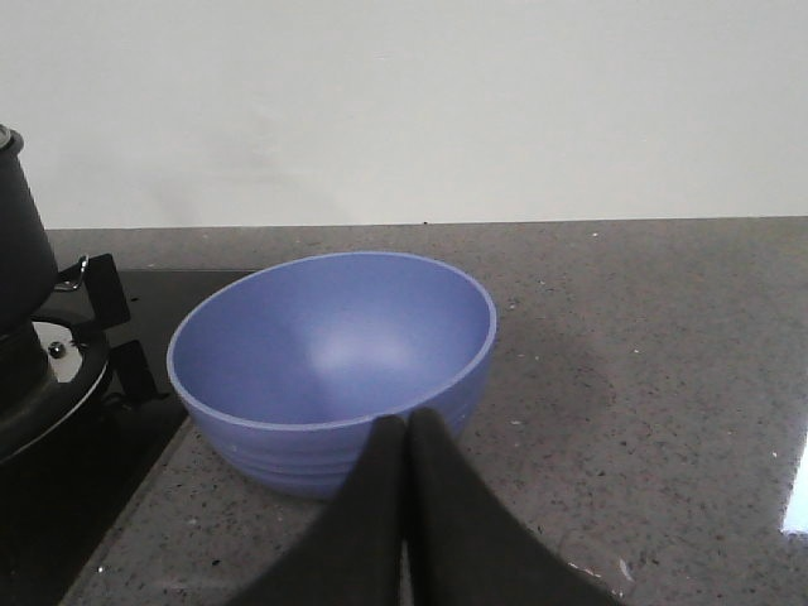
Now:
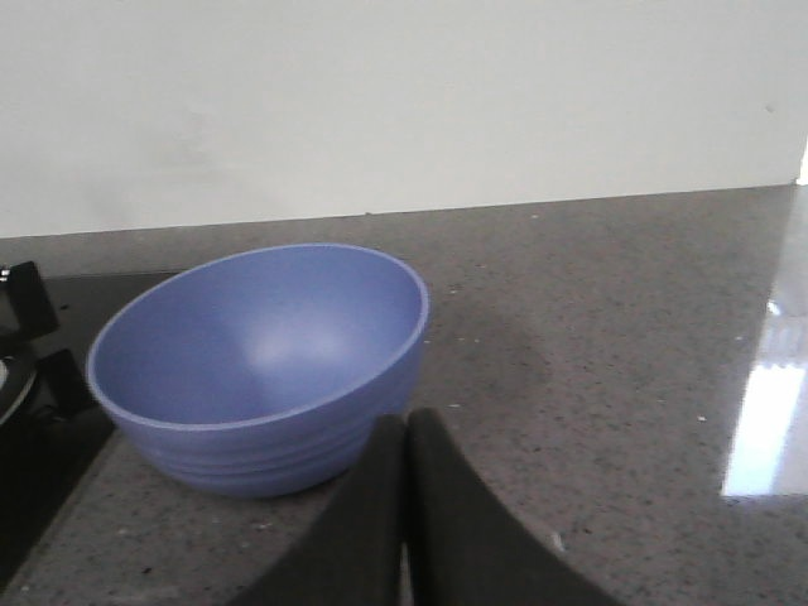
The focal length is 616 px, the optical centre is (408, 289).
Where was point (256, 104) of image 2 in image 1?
[325, 111]
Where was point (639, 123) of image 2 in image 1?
[709, 146]
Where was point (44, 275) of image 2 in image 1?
[118, 268]
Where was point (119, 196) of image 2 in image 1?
[186, 194]
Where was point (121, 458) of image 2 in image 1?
[189, 451]
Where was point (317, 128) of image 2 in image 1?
[382, 136]
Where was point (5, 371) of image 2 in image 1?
[79, 358]
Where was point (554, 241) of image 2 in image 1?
[617, 261]
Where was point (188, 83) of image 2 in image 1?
[261, 88]
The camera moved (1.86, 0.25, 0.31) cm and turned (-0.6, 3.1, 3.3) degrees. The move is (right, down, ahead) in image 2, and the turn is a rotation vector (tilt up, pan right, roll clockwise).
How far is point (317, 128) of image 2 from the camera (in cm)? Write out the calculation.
Match in image 1: (382, 136)
Lens distortion: small
Corrected for the turn = (382, 136) rotated by (0.6, -3.1, -3.3) degrees = (339, 131)
Disparity in x = 339 − 317 = 22 px
Pixels from centre = 339 − 408 = -69 px
Depth = (focal length × move right − pixels from centre × move ahead) / disparity = (616 × 1.86 − (-69) × 0.31) / 22 = (1145.76 − (-21.39)) / 22 = 1167.15 / 22 = 53.1 cm
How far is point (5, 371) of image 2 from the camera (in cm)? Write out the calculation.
Match in image 1: (79, 358)
Lens distortion: small
Corrected for the turn = (79, 358) rotated by (0.6, -3.1, -3.3) degrees = (40, 374)
Disparity in x = 40 − 5 = 35 px
Pixels from centre = 40 − 408 = -368 px
Depth = (focal length × move right − pixels from centre × move ahead) / disparity = (616 × 1.86 − (-368) × 0.31) / 35 = (1145.76 − (-114.08)) / 35 = 1259.84 / 35 = 36.0 cm
